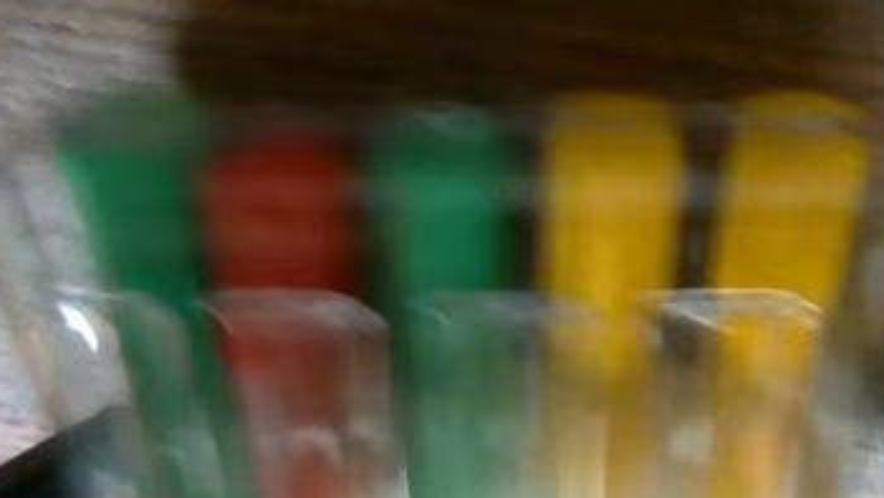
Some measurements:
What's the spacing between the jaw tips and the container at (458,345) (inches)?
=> The container at (458,345) is 1.5 inches away.
